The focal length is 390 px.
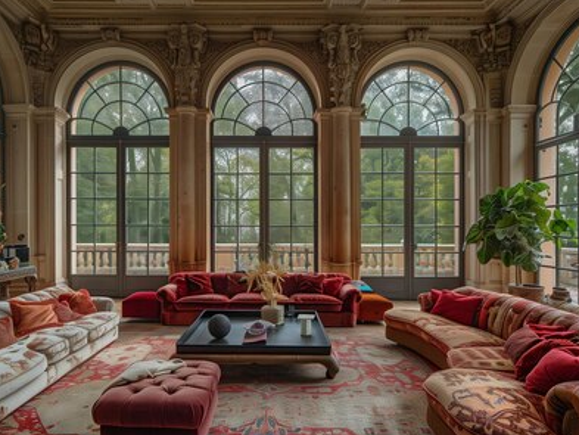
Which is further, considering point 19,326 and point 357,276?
point 357,276

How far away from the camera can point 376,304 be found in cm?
566

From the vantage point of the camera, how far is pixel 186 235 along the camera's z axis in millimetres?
6744

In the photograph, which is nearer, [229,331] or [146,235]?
[229,331]

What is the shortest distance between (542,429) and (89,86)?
26.6ft

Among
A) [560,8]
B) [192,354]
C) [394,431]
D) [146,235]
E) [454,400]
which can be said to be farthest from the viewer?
[146,235]

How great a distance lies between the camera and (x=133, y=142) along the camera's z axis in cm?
720

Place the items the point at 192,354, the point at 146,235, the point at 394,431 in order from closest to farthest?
the point at 394,431
the point at 192,354
the point at 146,235

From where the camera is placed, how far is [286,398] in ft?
10.3

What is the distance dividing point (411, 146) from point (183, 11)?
4718mm

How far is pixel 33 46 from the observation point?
6.48 metres

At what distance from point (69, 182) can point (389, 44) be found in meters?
6.35

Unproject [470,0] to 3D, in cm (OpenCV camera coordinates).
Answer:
(297, -357, 672)

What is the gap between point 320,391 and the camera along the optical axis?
130 inches

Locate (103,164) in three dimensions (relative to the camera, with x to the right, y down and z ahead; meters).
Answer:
(-3.54, -1.00, 7.19)

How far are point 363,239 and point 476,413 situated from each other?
527 centimetres

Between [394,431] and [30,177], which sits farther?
[30,177]

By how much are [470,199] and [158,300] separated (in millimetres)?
5661

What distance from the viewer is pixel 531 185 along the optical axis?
16.4ft

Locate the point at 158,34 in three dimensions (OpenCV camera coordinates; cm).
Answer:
(-233, -321, 679)

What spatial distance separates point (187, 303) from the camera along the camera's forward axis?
5450 millimetres

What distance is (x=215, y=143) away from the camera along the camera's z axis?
7.27 metres

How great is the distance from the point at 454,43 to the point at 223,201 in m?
4.97
